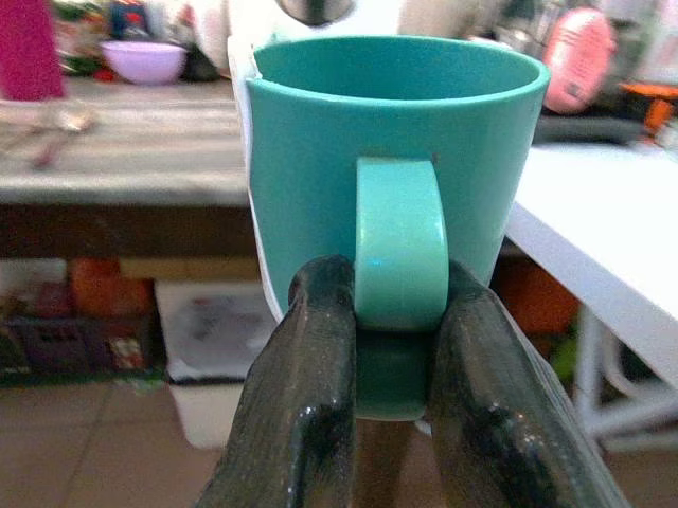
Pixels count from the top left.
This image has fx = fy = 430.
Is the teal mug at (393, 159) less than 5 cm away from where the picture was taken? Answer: no
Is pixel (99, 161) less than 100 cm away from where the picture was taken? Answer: yes
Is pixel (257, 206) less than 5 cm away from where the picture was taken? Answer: no
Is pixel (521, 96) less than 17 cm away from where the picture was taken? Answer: yes
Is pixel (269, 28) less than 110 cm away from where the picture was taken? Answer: yes
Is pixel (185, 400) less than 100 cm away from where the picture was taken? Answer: yes
